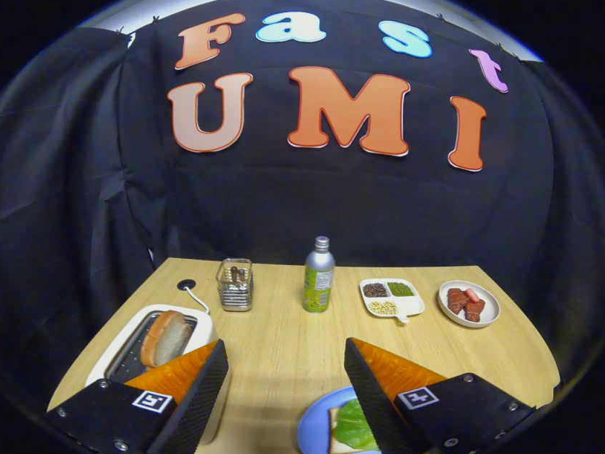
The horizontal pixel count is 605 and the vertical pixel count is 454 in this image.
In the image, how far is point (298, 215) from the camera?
0.756 meters

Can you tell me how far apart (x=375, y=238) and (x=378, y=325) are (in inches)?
14.36

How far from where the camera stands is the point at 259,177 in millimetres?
719

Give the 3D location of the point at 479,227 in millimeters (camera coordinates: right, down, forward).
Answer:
(680, -17, 717)

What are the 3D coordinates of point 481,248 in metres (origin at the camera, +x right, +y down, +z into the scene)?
(0.726, 0.076, 0.750)

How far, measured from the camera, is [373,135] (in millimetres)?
620

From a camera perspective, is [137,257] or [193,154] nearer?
[193,154]

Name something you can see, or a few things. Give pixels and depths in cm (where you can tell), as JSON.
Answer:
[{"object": "white toaster", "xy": [200, 322], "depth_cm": 25.2}, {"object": "clear glass container", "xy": [235, 285]}, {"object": "blue plate", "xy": [315, 430]}, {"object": "round white plate", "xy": [469, 302], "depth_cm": 49.0}, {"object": "white divided tray", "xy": [393, 299], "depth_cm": 53.4}, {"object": "leafy greens", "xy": [352, 424]}]

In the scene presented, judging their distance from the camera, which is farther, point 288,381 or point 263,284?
point 263,284

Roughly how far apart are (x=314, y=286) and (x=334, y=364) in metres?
0.188

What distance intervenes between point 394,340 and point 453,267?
502mm

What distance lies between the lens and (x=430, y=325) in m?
0.456

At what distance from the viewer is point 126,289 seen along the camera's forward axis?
2.385 feet

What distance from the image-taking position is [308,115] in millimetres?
612

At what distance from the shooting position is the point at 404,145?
0.624 metres

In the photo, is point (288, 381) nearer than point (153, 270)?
Yes

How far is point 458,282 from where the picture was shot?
1.925 feet

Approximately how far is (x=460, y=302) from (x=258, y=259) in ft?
2.257
